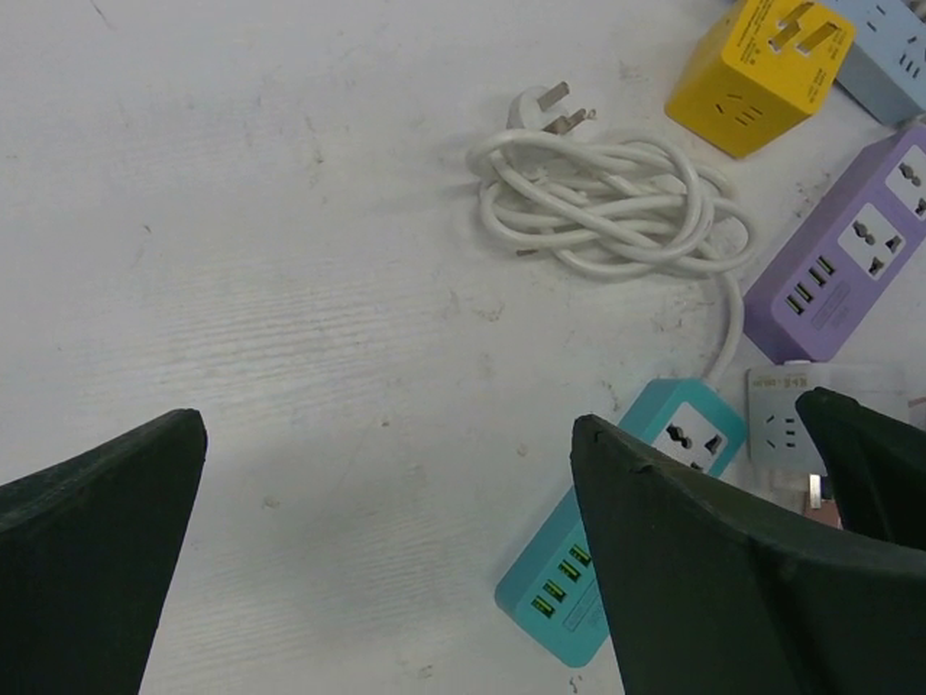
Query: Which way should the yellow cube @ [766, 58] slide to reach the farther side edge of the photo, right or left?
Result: Left
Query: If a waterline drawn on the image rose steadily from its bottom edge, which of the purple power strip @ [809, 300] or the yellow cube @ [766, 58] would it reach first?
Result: The purple power strip
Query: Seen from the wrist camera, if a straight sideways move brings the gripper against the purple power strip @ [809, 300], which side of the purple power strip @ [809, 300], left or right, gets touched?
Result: Left
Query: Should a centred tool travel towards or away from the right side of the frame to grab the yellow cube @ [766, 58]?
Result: Towards
